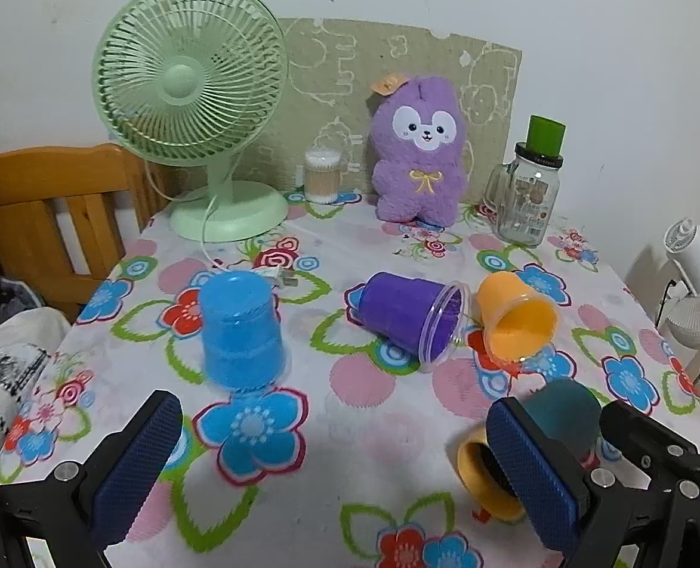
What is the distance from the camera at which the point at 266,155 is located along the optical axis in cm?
56.2

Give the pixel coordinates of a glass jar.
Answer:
(529, 198)

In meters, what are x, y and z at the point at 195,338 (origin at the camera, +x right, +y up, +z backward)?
(-0.142, -0.051, -0.316)

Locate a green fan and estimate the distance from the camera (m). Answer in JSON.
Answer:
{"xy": [191, 76], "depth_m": 0.290}

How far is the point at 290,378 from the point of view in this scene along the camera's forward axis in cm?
29.1

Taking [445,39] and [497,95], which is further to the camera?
[497,95]

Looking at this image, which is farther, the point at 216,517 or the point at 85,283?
the point at 85,283

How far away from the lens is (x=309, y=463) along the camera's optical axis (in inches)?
9.08

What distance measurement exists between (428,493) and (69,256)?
0.82m

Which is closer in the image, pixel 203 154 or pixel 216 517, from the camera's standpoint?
pixel 216 517

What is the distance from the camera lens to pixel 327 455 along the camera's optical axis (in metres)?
0.24

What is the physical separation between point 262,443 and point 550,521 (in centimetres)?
21.6

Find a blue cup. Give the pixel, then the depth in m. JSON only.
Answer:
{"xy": [240, 332], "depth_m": 0.240}

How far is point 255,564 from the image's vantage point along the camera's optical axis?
6.59 inches

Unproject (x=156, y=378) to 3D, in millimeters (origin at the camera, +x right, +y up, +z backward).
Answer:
(-164, -80, -273)

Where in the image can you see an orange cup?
[517, 317]

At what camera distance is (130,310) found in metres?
0.34

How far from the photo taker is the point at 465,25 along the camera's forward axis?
441mm

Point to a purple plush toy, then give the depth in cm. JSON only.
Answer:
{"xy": [421, 151], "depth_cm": 47.0}

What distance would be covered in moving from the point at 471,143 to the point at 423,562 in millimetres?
579

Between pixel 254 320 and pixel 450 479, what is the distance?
177 millimetres

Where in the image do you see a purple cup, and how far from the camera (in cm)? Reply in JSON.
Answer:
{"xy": [406, 317], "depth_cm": 28.6}

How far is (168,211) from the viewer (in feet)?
1.69
